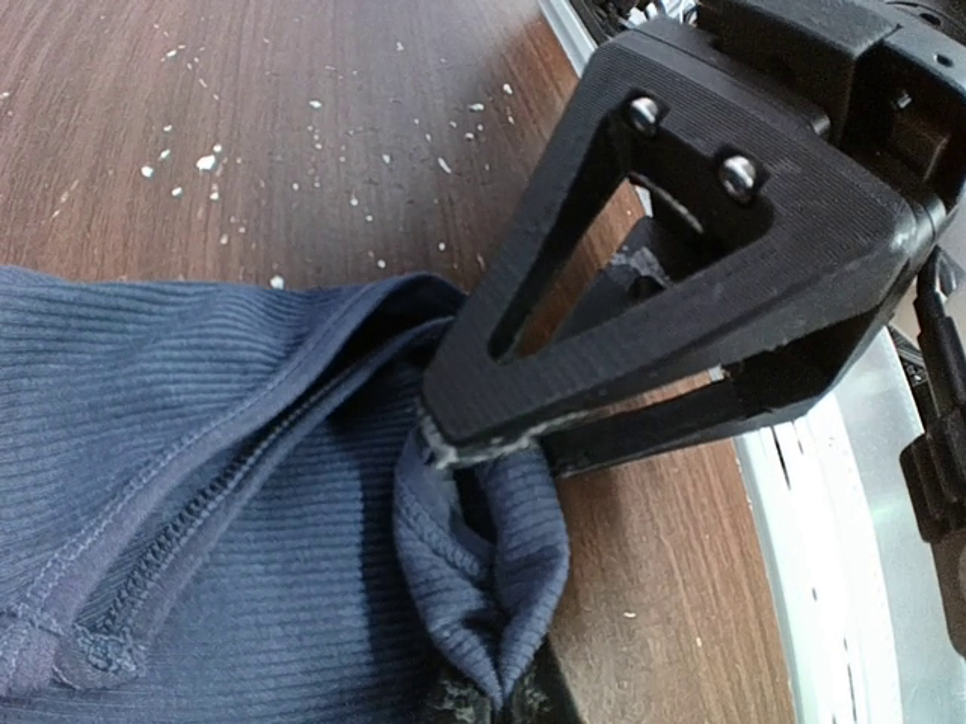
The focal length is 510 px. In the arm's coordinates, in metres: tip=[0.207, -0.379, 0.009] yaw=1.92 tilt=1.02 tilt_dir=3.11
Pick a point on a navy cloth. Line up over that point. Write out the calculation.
Navy cloth: at (239, 542)
Going straight down, the gripper lands at: (480, 639)
Gap right in the image: about -0.052 m
Gap up in the image: about 0.014 m
Image right, in the arm's axes = (cos(yaw), sin(yaw)) = (cos(1.92), sin(1.92)) = (-0.342, 0.940)
Image up, in the arm's axes = (-sin(yaw), cos(yaw)) = (-0.940, -0.342)
Move = gap right * image right + gap up * image up = -0.052 * (-0.342, 0.940) + 0.014 * (-0.940, -0.342) = (0.005, -0.054) m
Goal = tip + move = (0.207, -0.379) + (0.005, -0.054) = (0.212, -0.433) m
Length of the move = sqrt(0.005^2 + (-0.054)^2) = 0.054 m
Lined up to begin with (within 0.02 m)? 0.054 >= 0.02, so no
